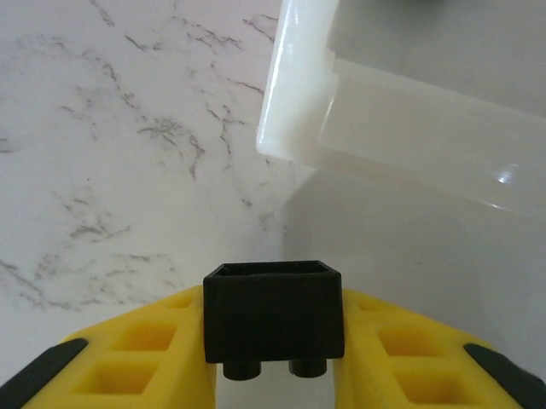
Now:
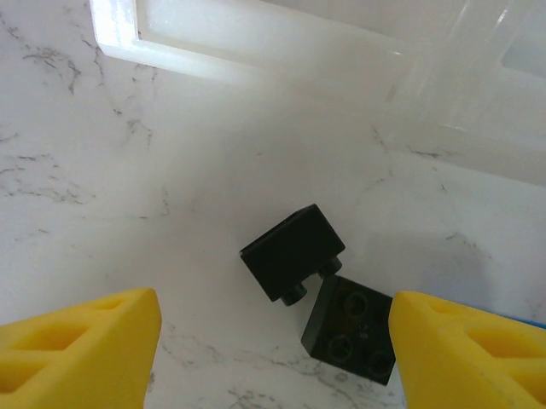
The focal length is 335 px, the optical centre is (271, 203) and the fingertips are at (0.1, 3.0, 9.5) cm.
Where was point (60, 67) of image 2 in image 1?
[181, 144]
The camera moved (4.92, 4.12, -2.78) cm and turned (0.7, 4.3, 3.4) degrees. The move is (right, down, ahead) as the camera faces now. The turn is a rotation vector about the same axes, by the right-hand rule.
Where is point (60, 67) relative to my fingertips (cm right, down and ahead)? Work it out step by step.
In image 1: (181, 144)
Lens distortion: small
With the camera's turn undone = (181, 144) rotated by (-0.7, -4.3, -3.4) degrees = (150, 153)
Shift in x = 150 - 60 = 90 px
Pixels from centre = 150 - 271 = -121 px
Depth = (focal length * move right - pixels from centre * move ahead) / shift = (335 * 4.92 - (-121) * (-2.78)) / 90 = (1648.2 - 336.38) / 90 = 1311.82 / 90 = 14.6 cm
Right of the camera = (x - centre x) * depth / focal length = (60 - 271) * 14.6 / 335 = -9.2 cm
Down from the camera = (y - centre y) * depth / focal length = (67 - 203) * 14.6 / 335 = -5.9 cm
From the fingertips = (right, down, depth) - fingertips = (-9.2, -5.9, 14.6) - (0.1, 3.0, 9.5) = (-9.3, -8.9, 5.1) cm
Between the fingers? no
